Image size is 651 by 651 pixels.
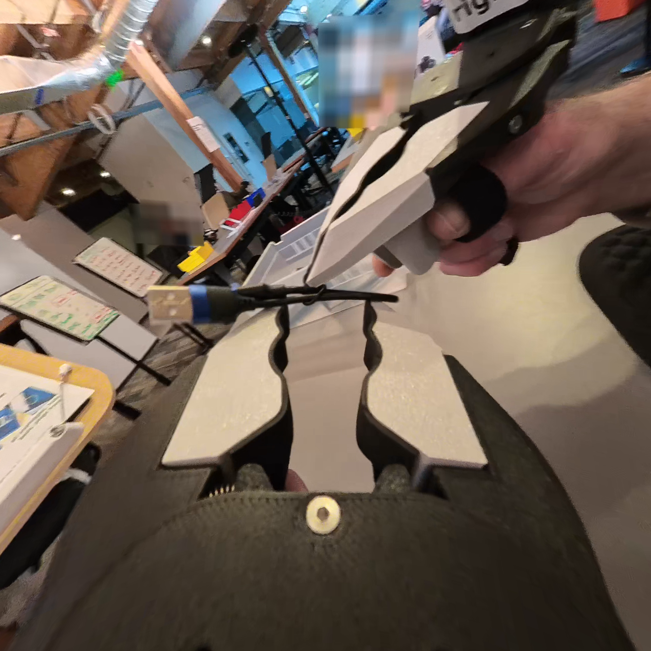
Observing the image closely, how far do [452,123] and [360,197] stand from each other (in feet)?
0.156

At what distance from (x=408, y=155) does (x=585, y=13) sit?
18.521ft

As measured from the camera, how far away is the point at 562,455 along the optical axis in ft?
0.594

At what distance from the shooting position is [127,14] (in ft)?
8.977

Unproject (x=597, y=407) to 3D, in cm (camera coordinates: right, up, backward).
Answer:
(18.6, -5.6, -18.7)

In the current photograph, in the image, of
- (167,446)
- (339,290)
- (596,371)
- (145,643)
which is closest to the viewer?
(145,643)

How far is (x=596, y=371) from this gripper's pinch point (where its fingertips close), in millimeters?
212

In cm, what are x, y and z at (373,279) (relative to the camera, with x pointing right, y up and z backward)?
(6.9, 6.6, -39.1)

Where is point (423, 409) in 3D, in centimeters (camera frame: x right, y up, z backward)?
(2.6, -2.2, -7.3)

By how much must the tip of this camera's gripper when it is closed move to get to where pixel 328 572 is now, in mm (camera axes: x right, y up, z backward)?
(0, -49, 100)

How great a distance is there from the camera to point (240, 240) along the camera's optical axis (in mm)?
2485

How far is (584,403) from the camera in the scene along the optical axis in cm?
19.2

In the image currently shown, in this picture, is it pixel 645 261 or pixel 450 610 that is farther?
pixel 645 261

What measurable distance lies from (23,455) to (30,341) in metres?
1.645

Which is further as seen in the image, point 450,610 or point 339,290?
point 339,290

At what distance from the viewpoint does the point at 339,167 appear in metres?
1.537

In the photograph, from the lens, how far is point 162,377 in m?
1.433

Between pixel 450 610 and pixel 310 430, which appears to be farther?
pixel 310 430

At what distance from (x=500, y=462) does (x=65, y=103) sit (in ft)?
19.699

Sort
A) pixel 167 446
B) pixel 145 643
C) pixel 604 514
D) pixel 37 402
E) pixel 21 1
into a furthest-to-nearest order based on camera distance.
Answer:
1. pixel 21 1
2. pixel 37 402
3. pixel 604 514
4. pixel 167 446
5. pixel 145 643

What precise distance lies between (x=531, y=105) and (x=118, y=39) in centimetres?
467.9

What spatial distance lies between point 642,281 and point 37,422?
21.48 inches

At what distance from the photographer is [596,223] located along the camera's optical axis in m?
0.285

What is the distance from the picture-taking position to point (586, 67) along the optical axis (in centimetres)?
231.0

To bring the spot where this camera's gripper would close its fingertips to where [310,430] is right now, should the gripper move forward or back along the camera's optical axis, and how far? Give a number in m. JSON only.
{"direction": "forward", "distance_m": 0.177}

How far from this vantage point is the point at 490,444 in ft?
0.212

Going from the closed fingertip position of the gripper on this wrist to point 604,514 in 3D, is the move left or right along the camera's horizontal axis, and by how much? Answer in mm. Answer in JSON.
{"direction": "right", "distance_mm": 157}
